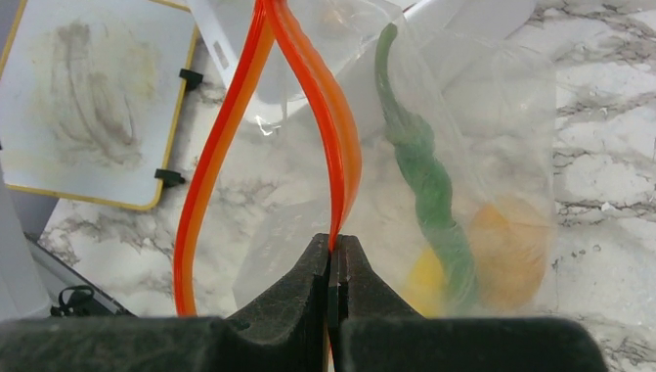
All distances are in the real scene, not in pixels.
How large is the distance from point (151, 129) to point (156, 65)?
0.305ft

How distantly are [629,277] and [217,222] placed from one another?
0.439 m

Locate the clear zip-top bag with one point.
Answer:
[518, 140]

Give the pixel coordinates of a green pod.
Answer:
(420, 178)

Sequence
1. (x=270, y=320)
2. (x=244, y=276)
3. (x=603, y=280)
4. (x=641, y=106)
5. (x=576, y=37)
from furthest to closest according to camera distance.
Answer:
1. (x=244, y=276)
2. (x=576, y=37)
3. (x=641, y=106)
4. (x=603, y=280)
5. (x=270, y=320)

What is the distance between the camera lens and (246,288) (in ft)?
1.604

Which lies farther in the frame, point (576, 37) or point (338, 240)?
point (576, 37)

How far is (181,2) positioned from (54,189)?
367mm

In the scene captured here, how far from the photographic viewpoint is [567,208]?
1.186ft

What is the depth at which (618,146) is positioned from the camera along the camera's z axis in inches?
14.02

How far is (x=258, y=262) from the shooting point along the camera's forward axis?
1.609 ft

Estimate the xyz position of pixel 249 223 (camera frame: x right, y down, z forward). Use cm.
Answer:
(-9.3, 4.5, 51.6)

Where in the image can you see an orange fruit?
(507,241)

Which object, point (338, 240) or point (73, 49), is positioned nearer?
point (338, 240)

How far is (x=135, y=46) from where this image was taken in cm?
59.2

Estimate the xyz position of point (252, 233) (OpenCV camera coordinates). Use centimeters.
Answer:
(-8.8, 5.6, 50.9)

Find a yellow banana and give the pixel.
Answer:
[425,274]

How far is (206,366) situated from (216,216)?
0.527 meters

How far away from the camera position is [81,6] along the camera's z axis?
0.581 metres

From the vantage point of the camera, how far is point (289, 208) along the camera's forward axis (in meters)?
0.493

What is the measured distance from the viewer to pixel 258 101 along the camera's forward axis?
0.360m

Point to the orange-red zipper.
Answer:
(322,90)
